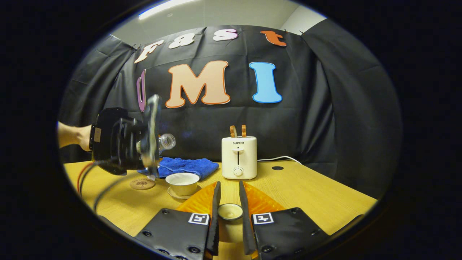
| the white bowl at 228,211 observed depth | 9 centimeters |
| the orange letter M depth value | 58 centimeters |
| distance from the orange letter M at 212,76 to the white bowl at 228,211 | 68 centimeters |
